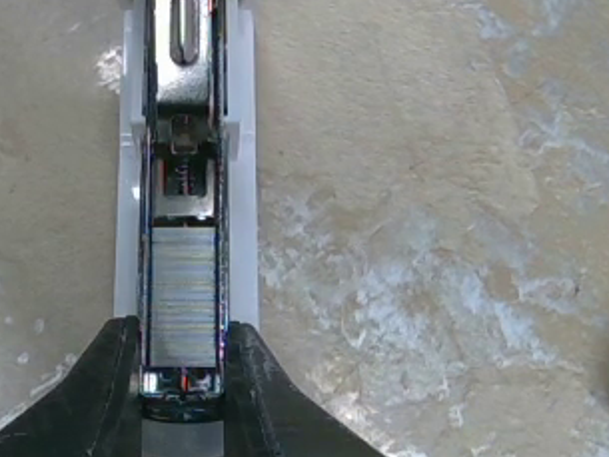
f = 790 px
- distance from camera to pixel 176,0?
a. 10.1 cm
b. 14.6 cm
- b
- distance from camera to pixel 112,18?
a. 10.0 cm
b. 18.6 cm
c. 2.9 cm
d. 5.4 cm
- b
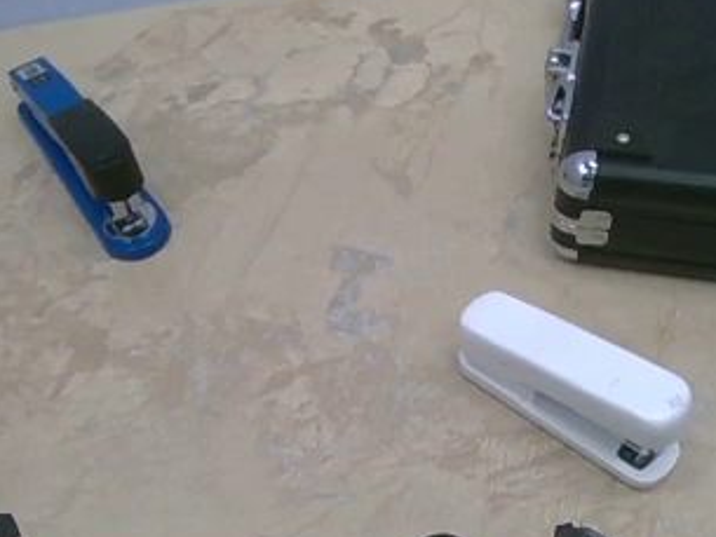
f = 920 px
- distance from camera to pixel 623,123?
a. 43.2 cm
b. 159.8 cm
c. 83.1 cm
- a
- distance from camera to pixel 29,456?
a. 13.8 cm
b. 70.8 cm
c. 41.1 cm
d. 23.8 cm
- c
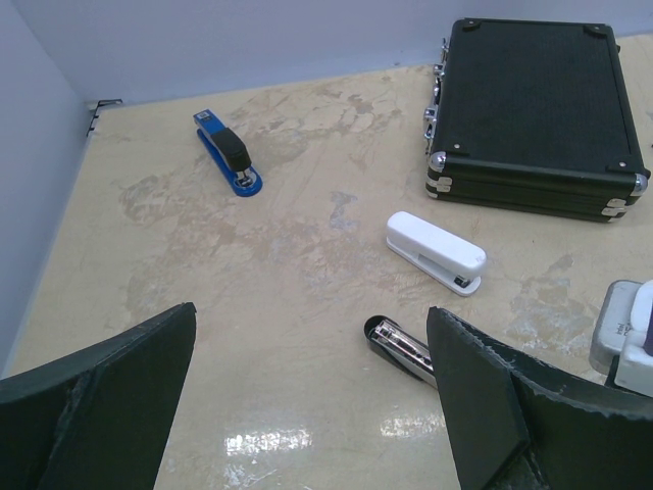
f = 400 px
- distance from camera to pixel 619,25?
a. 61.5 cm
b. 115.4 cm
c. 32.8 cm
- a
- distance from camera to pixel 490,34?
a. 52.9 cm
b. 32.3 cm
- a
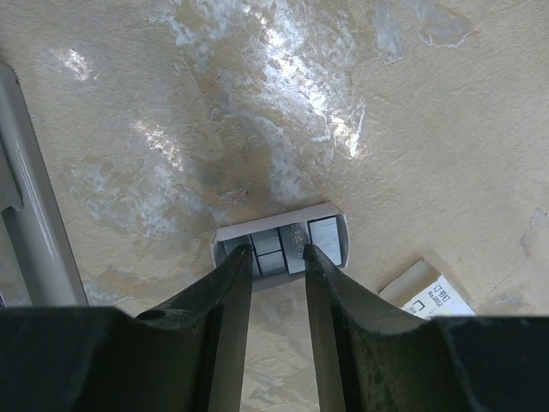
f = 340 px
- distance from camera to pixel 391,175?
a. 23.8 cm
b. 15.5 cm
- b
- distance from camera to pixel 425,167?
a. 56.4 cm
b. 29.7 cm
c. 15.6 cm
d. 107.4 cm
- c
